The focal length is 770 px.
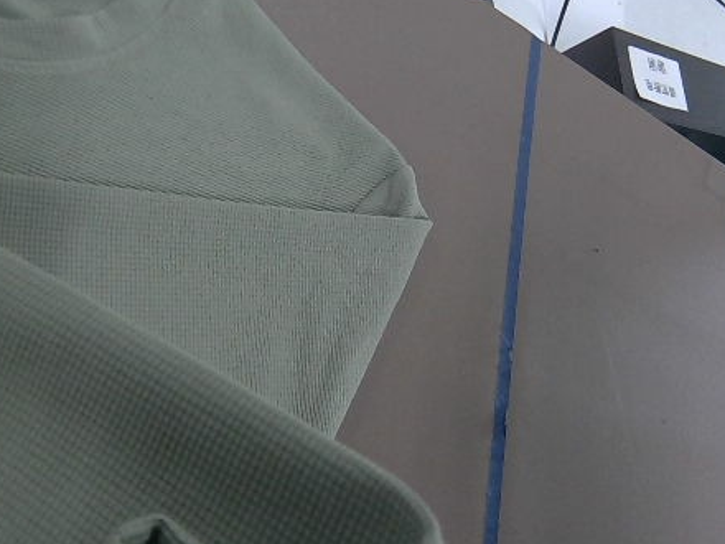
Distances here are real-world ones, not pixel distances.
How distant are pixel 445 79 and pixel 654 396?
0.258m

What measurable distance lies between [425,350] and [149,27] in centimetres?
21.2

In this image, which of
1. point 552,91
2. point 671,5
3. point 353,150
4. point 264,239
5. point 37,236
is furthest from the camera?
point 671,5

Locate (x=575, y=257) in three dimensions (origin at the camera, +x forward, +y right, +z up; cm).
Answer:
(50.5, 14.1, 0.9)

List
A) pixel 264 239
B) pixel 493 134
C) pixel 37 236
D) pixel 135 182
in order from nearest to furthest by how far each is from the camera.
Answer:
pixel 37 236, pixel 135 182, pixel 264 239, pixel 493 134

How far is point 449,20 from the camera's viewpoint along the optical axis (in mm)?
477

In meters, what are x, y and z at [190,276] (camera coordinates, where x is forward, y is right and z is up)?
(0.336, -0.075, -0.002)

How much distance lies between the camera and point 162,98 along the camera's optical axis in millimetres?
347

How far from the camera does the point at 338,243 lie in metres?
0.380

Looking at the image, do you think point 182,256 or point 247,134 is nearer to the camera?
point 182,256

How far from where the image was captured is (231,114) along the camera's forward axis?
1.208 ft

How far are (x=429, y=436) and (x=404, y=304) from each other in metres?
0.070

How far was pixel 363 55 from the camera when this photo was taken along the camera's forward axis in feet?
1.401

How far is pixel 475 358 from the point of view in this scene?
1.415 feet

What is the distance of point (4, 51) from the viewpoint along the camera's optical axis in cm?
30.9

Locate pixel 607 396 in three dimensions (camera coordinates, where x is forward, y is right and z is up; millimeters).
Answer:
(494, 157, -80)

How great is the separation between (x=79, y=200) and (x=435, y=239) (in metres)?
0.197

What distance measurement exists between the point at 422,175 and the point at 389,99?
0.047 metres

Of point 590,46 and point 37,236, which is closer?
point 37,236

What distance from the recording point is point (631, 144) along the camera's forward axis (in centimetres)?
57.2

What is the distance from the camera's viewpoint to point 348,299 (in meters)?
0.376

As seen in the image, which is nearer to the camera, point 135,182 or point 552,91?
point 135,182

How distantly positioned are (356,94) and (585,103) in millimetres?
210
